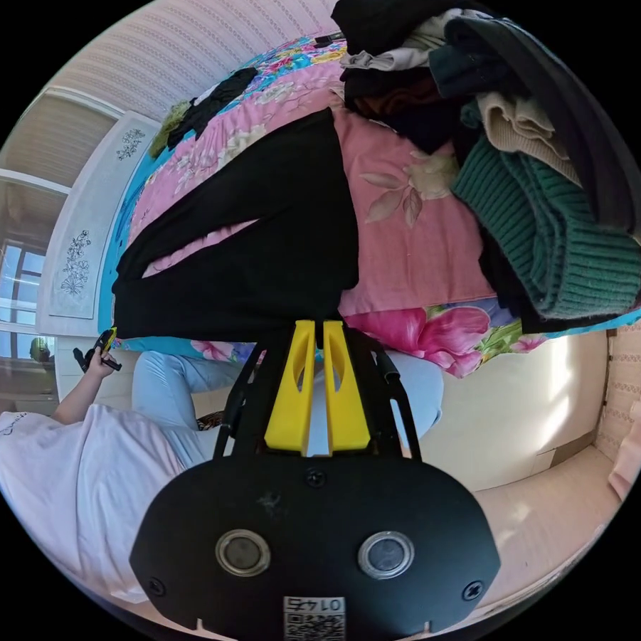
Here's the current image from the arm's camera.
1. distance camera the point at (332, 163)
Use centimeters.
24.3
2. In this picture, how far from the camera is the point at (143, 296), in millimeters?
424
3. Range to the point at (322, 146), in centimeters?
25.0
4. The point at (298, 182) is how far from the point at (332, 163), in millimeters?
60
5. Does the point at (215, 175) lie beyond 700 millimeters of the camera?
no
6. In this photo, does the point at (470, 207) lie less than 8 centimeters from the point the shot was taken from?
no
